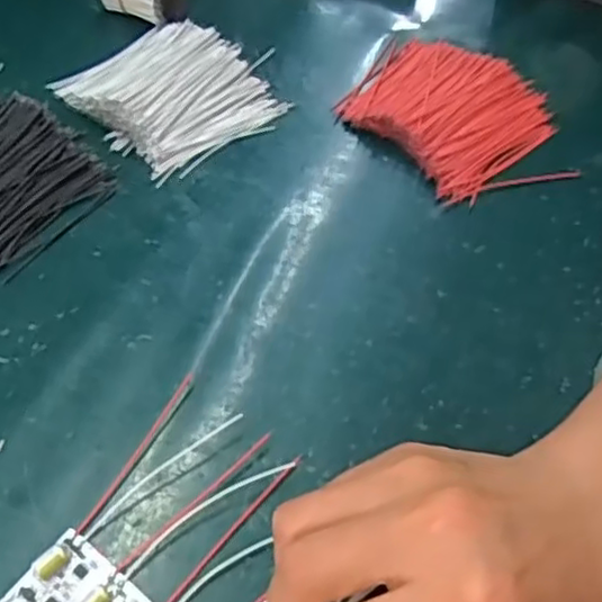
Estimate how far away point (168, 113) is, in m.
0.421
